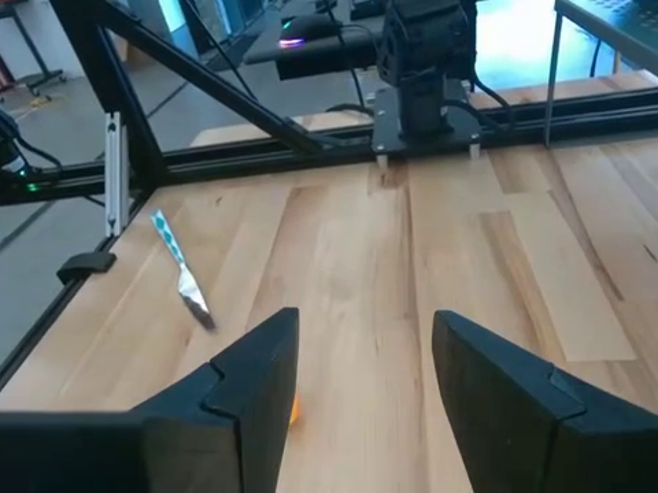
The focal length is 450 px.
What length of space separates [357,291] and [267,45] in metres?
0.664

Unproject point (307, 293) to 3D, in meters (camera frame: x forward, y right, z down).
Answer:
(0.379, -0.018, 0.040)

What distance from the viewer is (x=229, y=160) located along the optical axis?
0.587 meters

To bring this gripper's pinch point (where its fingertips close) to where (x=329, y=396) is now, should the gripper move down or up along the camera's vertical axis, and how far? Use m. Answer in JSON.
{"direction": "down", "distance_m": 0.081}

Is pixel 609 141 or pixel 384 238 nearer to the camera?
pixel 384 238

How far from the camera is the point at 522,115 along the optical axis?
539 mm

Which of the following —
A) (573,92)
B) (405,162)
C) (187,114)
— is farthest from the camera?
(187,114)

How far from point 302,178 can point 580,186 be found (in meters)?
0.303

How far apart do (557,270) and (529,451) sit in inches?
12.71

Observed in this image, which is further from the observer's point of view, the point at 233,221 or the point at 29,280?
the point at 29,280

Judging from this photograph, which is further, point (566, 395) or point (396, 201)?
point (396, 201)

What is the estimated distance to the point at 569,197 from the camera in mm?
419

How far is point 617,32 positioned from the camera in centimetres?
30.5

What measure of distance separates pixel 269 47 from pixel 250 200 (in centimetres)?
46.3

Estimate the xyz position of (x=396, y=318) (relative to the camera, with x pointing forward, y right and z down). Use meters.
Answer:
(0.339, 0.052, 0.055)

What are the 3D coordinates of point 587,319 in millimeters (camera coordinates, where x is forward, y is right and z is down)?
(306, 180, 51)

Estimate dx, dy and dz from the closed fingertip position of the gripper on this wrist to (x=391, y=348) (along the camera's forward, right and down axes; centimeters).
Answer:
(20.8, 3.3, 5.4)

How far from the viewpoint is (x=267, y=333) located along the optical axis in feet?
0.289

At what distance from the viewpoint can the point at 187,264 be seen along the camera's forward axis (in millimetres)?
442

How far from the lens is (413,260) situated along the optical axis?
0.389m

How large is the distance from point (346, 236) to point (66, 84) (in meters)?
5.616

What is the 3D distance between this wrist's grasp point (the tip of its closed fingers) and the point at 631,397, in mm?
233

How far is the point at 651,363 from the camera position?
0.271 m

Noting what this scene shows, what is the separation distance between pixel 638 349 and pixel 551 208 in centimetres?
16.5

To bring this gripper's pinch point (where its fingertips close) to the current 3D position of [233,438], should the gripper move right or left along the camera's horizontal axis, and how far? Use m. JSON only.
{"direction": "left", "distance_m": 0.024}

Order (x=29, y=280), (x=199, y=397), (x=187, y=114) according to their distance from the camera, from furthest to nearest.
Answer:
1. (x=187, y=114)
2. (x=29, y=280)
3. (x=199, y=397)

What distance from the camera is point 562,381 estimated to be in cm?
6.8
